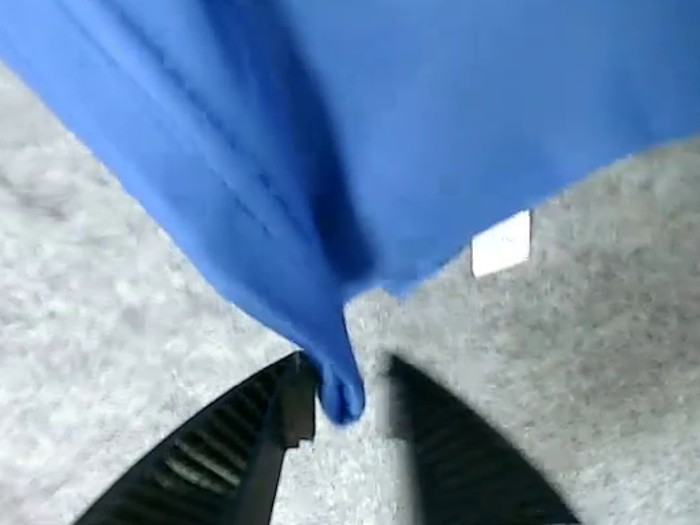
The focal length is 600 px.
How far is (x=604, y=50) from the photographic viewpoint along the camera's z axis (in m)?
0.12

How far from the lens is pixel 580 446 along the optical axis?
7.24 inches

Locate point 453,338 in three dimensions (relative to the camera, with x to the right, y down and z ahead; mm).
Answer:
(27, 20, 159)

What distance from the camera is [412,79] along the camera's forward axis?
0.12 metres

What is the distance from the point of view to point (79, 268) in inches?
5.59

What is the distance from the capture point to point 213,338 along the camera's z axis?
0.15 metres

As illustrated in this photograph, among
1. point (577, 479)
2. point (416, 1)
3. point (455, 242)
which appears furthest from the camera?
point (577, 479)

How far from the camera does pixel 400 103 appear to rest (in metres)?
0.12

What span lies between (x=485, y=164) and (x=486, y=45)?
0.02 metres

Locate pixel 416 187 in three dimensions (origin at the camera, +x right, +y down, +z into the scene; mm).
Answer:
(15, -16, 131)

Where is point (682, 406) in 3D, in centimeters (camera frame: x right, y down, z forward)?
(9.6, 4.2, 17.6)

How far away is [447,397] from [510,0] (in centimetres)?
7.6

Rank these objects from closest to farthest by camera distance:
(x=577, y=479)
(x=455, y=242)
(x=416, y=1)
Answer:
(x=416, y=1), (x=455, y=242), (x=577, y=479)

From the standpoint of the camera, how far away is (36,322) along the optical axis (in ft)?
0.49

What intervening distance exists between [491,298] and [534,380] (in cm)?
3.2

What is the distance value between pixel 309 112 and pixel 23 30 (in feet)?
0.18

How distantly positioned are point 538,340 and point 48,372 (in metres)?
0.13

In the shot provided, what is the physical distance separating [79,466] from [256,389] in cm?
9.8

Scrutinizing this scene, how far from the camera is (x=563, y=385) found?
0.17 meters

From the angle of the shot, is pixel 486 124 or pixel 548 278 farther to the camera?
pixel 548 278

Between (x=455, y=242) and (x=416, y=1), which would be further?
(x=455, y=242)

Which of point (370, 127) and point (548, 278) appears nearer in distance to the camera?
point (370, 127)

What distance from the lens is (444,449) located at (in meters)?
0.10
